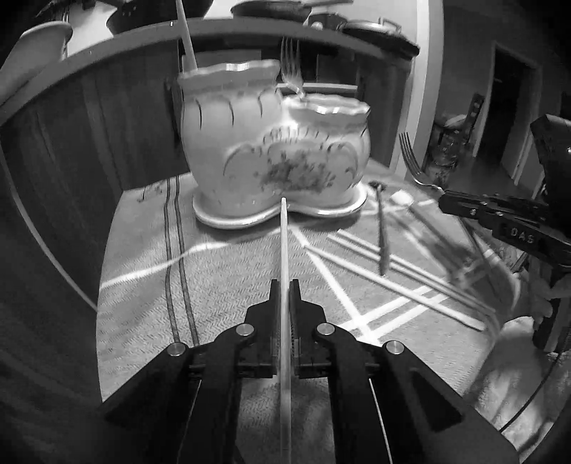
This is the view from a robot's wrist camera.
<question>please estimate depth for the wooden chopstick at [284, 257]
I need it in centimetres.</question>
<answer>14.7 cm.</answer>
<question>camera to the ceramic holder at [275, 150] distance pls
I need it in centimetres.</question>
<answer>16.1 cm.</answer>
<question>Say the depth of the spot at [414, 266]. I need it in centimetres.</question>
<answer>18.0 cm.</answer>
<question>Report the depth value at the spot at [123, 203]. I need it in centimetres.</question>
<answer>26.7 cm.</answer>
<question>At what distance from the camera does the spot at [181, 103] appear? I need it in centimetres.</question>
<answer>38.0 cm.</answer>
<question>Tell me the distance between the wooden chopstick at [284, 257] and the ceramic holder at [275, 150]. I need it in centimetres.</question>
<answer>8.2 cm.</answer>
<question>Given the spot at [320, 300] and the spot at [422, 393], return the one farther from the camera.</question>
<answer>The spot at [320, 300].</answer>
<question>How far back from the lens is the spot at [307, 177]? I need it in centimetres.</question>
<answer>18.3 cm.</answer>
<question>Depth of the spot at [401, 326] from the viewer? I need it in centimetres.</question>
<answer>14.0 cm.</answer>
